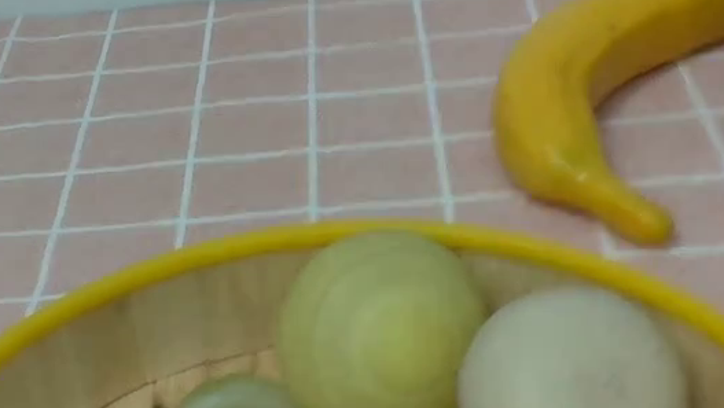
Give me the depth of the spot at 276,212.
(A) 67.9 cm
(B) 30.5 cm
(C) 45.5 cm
C
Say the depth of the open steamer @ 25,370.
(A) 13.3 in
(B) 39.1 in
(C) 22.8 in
A
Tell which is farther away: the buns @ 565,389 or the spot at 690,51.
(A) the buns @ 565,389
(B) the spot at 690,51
B
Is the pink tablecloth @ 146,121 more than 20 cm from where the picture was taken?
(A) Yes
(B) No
A
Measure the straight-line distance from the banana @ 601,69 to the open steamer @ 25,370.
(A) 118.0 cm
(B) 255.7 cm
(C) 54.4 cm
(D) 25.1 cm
D
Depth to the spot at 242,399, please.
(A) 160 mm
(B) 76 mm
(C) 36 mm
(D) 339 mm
D
